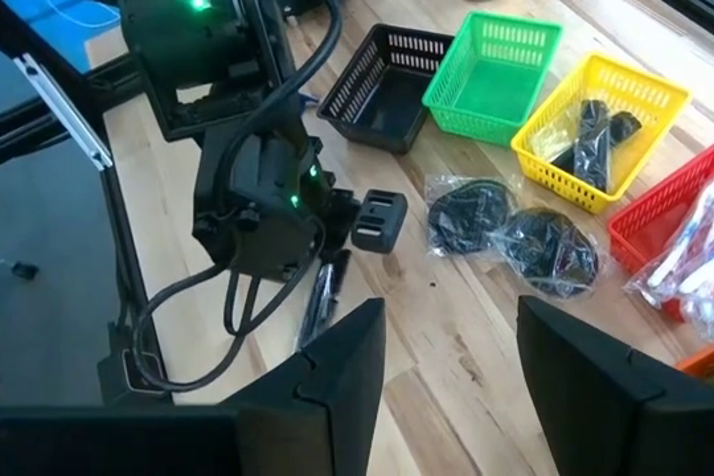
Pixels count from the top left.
I want a half-size crop that excludes the part of the red basket @ (644,224). Which half do I discard, left or right?
=> Right.
If the hand sits mid-frame, which side of it, left or right, has more room to spare because of the yellow basket @ (639,93)?
=> Left.
